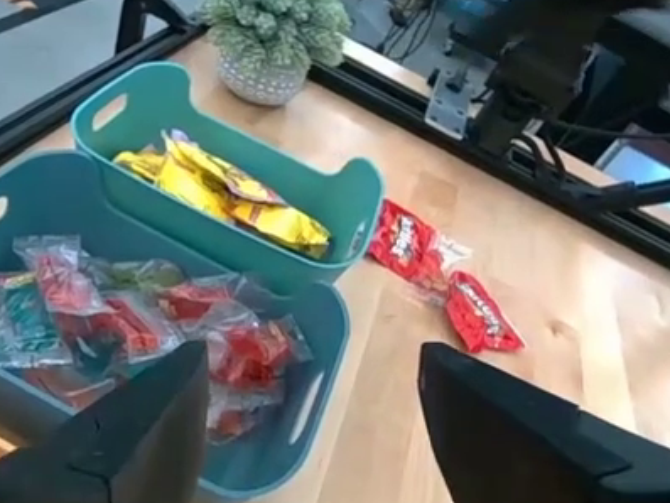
Operator: Check the distance from my fingertips to the yellow packet at pixel (286, 223). I need it in centimetres. Answer in JSON.
Robot: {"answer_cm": 30.1}
Operator: Is the shiny red candy packet at pixel (483, 329) further left than the gripper is? Answer in JSON.
Robot: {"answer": false}
Operator: Distance of the shiny red candy packet at pixel (483, 329) from the lens in centimetres? Answer in JSON.
Robot: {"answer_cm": 44.3}
